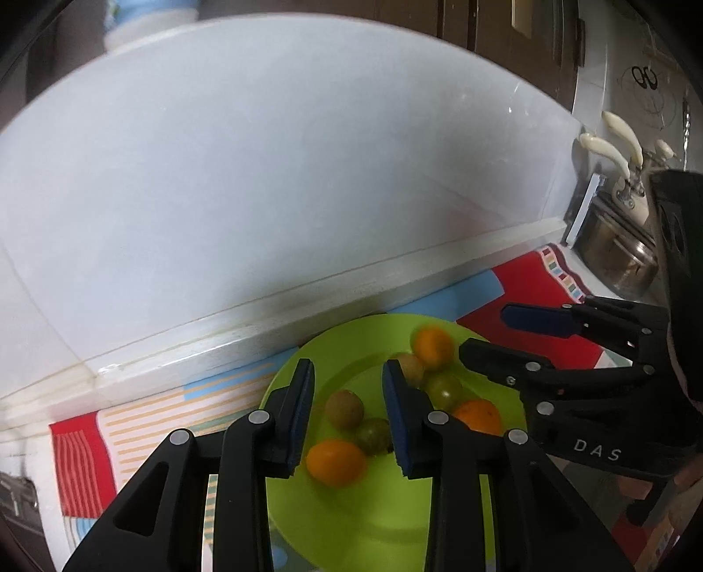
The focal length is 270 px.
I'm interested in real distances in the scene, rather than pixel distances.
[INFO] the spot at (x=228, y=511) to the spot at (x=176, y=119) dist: 15.2 centimetres
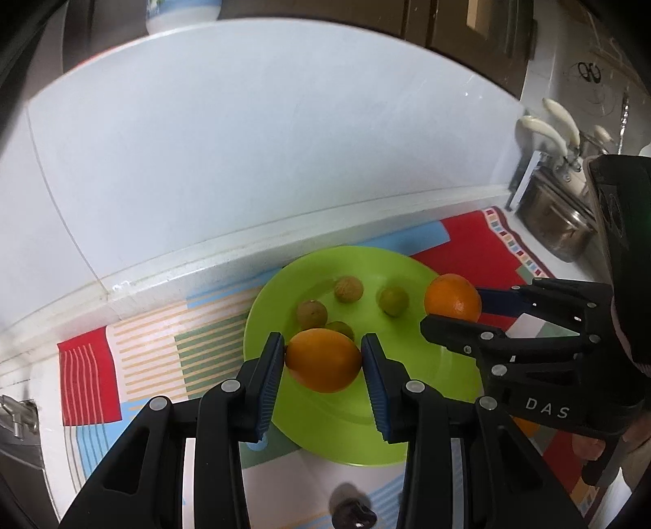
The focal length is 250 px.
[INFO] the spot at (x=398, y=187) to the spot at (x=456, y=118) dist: 12.5 centimetres
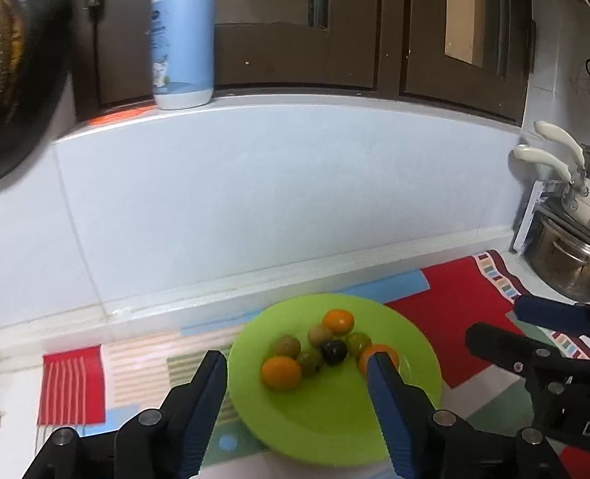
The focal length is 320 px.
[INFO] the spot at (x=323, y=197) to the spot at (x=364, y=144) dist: 7.5 centimetres
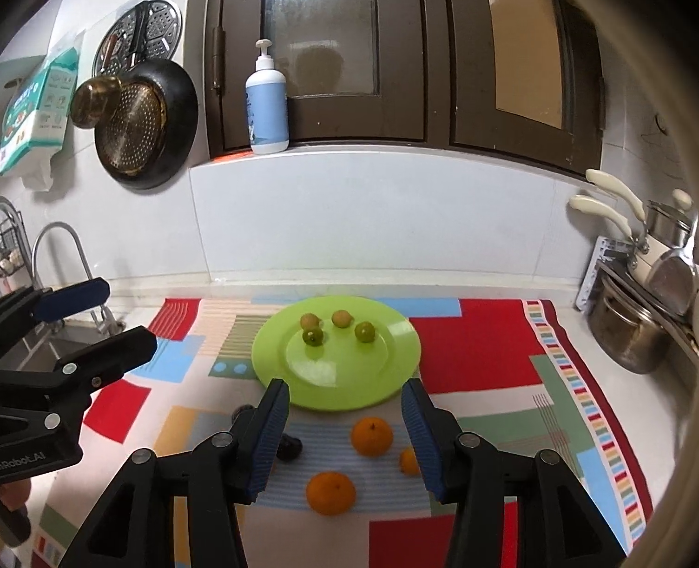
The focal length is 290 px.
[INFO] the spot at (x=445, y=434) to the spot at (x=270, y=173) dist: 39.4 centimetres
